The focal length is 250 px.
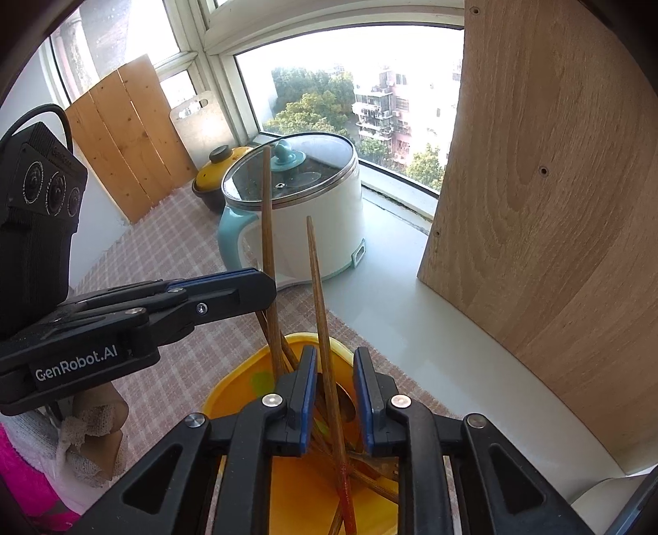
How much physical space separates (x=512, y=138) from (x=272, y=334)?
0.753 ft

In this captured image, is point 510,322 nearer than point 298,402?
No

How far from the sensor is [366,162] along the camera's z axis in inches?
18.03

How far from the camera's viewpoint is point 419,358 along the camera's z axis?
27.5cm

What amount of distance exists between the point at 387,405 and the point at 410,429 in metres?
0.013

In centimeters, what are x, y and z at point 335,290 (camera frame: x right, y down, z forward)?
(0.6, 0.6, 34.2)

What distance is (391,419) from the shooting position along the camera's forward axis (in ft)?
0.233

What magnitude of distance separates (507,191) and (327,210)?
18.0cm

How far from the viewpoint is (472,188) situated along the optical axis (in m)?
0.197

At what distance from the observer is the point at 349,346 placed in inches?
11.57

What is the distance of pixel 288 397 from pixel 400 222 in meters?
0.370

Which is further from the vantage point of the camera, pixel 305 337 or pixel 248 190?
pixel 248 190

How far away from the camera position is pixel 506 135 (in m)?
0.139

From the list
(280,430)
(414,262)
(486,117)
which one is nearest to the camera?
(280,430)

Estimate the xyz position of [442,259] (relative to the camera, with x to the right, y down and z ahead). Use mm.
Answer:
(132, -32, 278)

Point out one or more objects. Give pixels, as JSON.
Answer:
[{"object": "yellow holder", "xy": [247, 395]}, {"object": "reddish-tipped chopstick", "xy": [319, 296]}]

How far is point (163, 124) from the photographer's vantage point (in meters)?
0.470

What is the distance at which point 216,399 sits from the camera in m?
0.146
